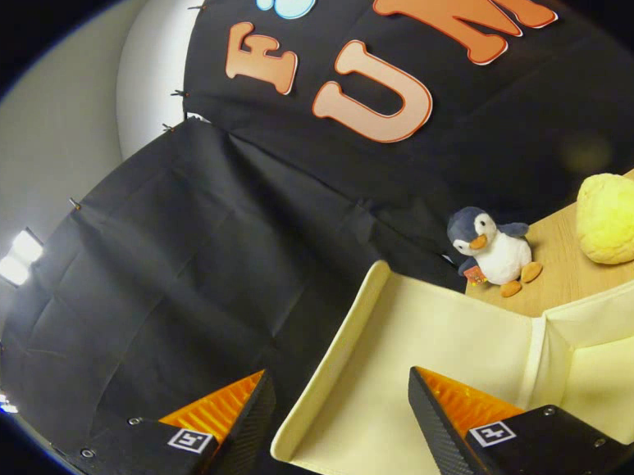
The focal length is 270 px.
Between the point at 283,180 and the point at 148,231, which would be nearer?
the point at 148,231

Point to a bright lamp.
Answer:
(23, 251)

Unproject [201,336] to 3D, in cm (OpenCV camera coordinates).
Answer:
(-31.6, 29.3, 62.9)

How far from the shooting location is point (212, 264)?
75.1 cm

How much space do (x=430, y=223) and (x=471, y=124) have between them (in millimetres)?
441

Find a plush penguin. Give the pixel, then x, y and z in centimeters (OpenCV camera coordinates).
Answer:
(490, 249), at (34.3, 1.9, 45.4)

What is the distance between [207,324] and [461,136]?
0.875m

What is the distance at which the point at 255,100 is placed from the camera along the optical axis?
83.5 centimetres

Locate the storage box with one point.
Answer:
(612, 351)

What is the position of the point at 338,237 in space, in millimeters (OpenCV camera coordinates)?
(74, 1, 931)

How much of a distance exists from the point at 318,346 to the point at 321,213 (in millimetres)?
510

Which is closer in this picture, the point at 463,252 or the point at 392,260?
the point at 463,252

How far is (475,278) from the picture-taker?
0.535 meters

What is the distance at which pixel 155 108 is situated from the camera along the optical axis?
1.217m

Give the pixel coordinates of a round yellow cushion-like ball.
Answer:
(614, 219)

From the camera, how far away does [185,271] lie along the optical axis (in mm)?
714

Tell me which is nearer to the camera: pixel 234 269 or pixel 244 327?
pixel 244 327

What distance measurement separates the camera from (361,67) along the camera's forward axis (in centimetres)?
54.8

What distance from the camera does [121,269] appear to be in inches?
25.42

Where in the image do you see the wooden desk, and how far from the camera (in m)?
(566,273), 0.348 m

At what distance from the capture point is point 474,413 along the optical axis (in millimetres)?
72

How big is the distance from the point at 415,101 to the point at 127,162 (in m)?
1.023
